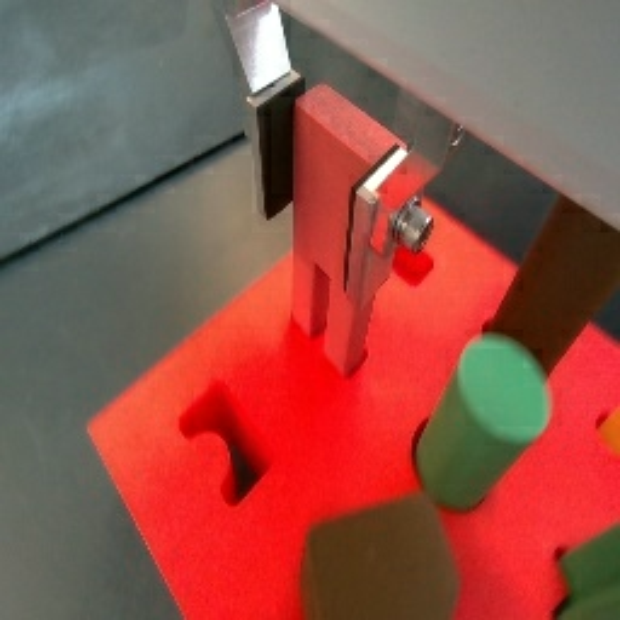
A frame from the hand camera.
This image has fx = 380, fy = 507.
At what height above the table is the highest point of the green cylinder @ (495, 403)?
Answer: Around 4.0in.
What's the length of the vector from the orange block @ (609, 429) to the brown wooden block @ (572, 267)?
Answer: Around 2.8in.
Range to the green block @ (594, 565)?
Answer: Around 5.4in.
